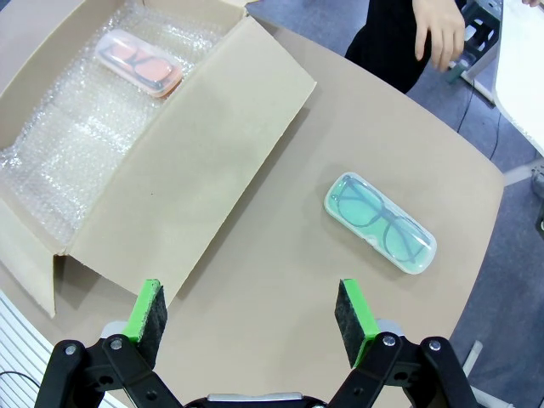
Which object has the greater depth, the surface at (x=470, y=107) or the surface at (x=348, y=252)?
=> the surface at (x=470, y=107)
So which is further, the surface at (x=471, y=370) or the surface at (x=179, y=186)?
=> the surface at (x=471, y=370)
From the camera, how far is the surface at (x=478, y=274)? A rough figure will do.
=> about 50 in
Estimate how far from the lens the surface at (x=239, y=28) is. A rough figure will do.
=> about 13 in
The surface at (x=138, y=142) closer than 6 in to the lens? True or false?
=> false
